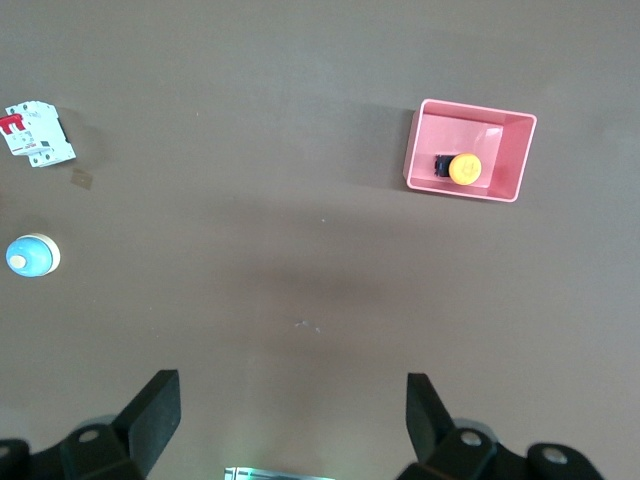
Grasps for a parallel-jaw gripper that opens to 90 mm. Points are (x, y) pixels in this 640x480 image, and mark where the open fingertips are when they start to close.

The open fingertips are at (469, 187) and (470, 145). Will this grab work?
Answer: Yes

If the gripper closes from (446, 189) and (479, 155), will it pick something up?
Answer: Yes

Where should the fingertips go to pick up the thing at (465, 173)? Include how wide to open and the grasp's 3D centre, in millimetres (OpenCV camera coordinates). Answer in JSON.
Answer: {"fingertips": [[454, 186], [459, 147]], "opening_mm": 50, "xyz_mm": [173, -95, 497]}

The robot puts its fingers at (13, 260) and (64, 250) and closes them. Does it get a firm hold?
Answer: Yes

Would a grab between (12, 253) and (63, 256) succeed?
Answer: Yes

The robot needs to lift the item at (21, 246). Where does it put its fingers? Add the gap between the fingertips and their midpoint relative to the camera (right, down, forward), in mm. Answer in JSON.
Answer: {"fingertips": [[23, 228], [51, 278]], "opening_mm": 82, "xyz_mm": [-426, 19, 574]}

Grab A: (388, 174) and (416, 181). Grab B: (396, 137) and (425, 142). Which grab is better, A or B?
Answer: B

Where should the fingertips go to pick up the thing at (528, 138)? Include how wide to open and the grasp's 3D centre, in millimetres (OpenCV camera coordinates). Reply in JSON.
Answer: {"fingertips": [[467, 121], [471, 100]], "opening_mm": 27, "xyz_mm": [191, -170, 500]}

